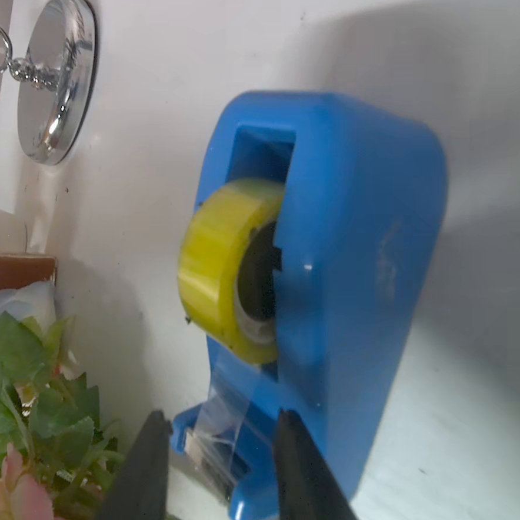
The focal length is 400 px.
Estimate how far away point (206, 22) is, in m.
0.22
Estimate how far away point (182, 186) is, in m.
0.22
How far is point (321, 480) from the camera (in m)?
0.07
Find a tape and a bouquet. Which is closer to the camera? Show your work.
Tape: pixel (230, 257), depth ≈ 9.5 cm
Bouquet: pixel (26, 490), depth ≈ 17.9 cm
Depths: 9.5 < 17.9
Answer: tape
